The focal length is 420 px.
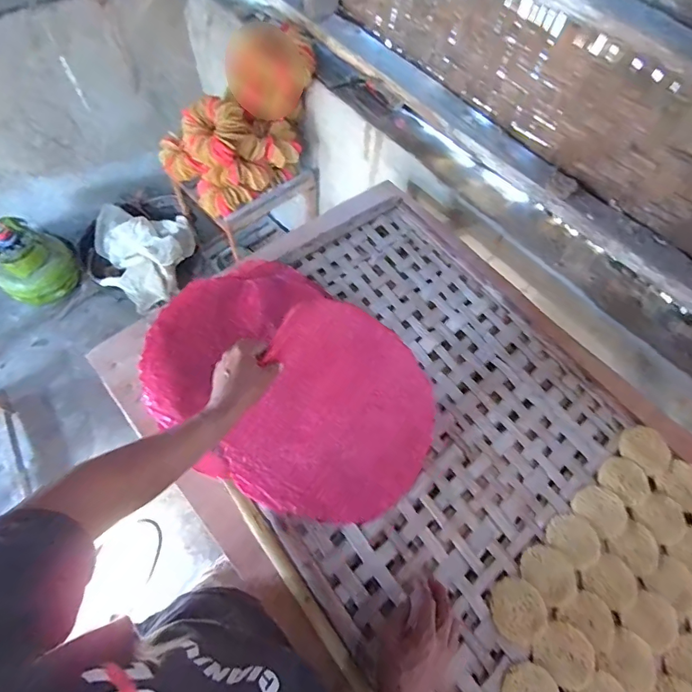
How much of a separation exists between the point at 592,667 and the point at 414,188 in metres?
0.996

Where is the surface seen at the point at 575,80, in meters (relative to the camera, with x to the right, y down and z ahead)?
(0.418, -0.482, 0.757)

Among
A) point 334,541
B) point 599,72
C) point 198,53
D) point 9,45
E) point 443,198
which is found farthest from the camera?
point 198,53

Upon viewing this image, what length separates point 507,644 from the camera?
0.567 meters

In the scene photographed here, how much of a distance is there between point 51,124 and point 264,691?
1728mm

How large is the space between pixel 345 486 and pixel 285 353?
0.751ft

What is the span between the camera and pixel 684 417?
32.75 inches

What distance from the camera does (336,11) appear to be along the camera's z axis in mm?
1068

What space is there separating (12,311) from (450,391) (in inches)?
66.31

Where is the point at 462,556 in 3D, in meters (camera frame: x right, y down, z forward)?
(0.176, 0.318, 0.626)

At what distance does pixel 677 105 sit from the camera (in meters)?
0.678

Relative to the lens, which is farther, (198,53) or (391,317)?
(198,53)

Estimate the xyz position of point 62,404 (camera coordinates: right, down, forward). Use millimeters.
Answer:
(-937, 193, 1423)

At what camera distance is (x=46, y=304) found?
5.064ft

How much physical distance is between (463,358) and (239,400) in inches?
17.01

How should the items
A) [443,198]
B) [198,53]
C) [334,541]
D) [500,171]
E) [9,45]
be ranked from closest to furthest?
1. [334,541]
2. [500,171]
3. [443,198]
4. [9,45]
5. [198,53]

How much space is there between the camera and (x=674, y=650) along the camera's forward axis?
1.845ft

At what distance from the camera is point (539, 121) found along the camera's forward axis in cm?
84.2

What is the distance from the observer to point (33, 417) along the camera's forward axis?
55.70 inches

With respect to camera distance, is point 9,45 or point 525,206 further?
point 9,45

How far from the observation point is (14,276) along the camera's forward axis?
1.420 metres

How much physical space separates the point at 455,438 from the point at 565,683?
0.352 meters

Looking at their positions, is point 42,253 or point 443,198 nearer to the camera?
point 443,198
